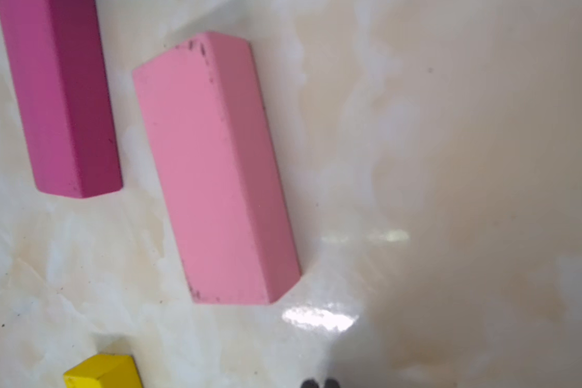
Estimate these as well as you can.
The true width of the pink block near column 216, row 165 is three centimetres.
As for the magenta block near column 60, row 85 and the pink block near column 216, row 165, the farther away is the magenta block.
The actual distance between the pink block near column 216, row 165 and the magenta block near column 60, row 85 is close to six centimetres.
